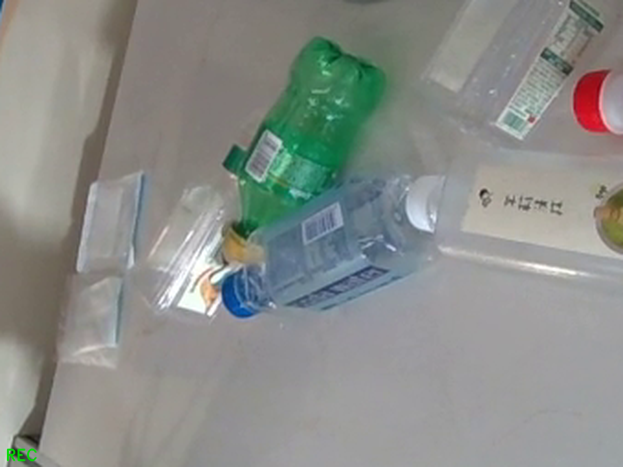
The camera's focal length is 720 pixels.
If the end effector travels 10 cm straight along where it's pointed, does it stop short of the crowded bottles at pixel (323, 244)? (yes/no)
yes
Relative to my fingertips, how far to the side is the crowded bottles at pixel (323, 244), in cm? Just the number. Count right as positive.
-1
